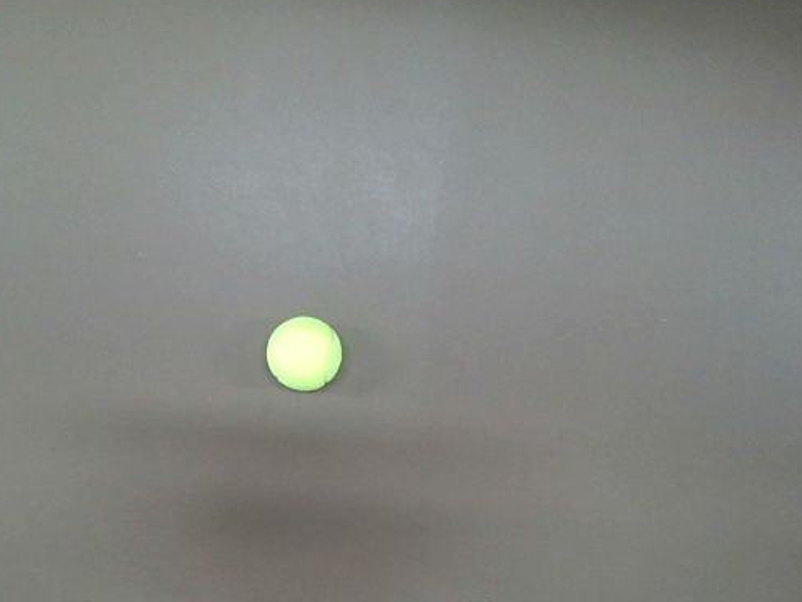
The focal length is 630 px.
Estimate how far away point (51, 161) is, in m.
0.57
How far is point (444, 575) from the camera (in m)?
0.62
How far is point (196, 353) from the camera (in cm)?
59.3
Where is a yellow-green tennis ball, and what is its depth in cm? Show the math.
Location: (303, 353)
Endpoints: (277, 327), (330, 380)
Span in pixels = sqrt((330 - 277)**2 + (380 - 327)**2) = 75 px
Actual span ~ 6.5 cm
Distance from the camera = focal length * actual span / span in pixels = 630 * 6.5 / 75 = 54.6 cm
